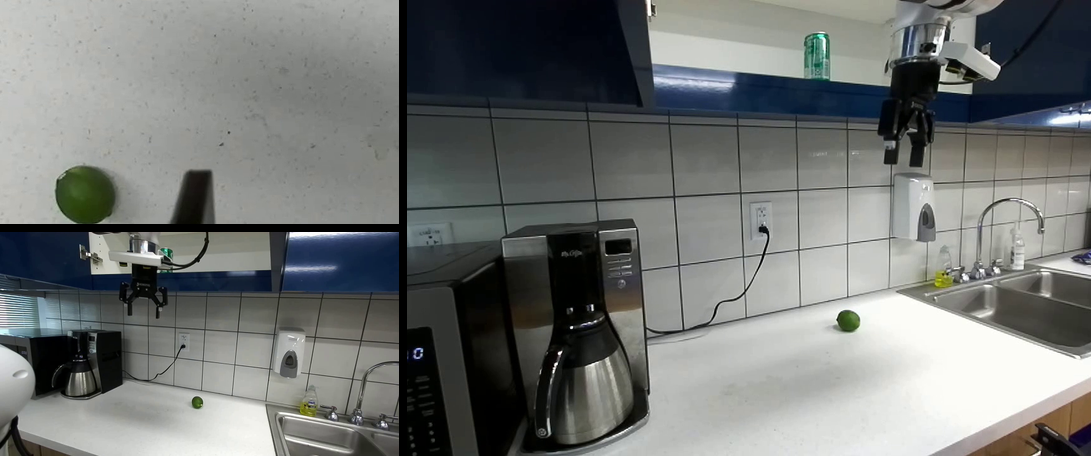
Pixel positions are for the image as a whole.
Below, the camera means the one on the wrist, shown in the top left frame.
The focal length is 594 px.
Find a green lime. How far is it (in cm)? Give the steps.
Pixel: (85, 195)
Edges: (54, 195), (116, 195)
Size in pixels = 116 - 54 = 62 px
Actual size ≈ 6.4 cm
Depth = focal length × actual size / size in pixels = 594 × 6.4 / 62 = 61.3 cm
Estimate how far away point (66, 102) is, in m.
0.630
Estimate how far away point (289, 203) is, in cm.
70.0
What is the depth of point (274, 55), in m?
0.622
